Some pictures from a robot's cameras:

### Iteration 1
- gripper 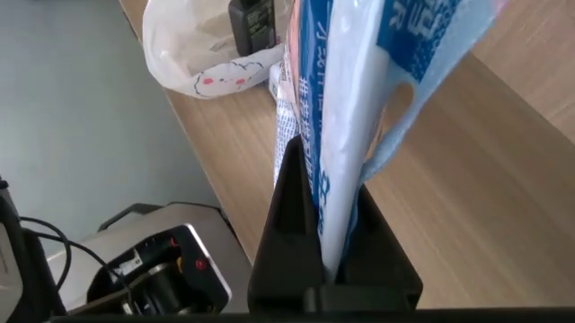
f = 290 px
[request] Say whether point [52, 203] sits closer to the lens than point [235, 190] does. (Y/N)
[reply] N

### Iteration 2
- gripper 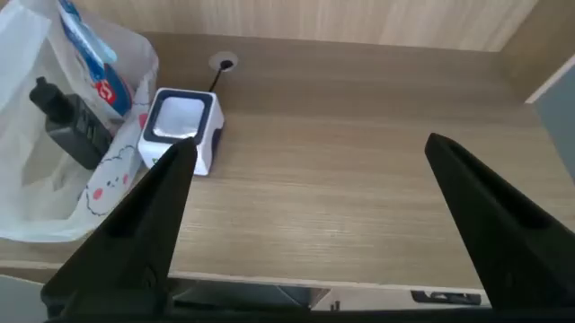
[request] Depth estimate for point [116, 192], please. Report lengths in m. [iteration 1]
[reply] Around 1.194 metres
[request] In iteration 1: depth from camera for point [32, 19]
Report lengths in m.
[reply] Around 1.628 metres
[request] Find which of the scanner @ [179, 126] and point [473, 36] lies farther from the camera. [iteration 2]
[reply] Point [473, 36]
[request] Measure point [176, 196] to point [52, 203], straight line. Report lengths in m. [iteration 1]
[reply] Around 0.506 metres
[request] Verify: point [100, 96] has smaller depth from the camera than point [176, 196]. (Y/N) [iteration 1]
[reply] N
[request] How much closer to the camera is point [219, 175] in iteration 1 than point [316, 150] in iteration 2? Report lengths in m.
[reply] 0.067 metres
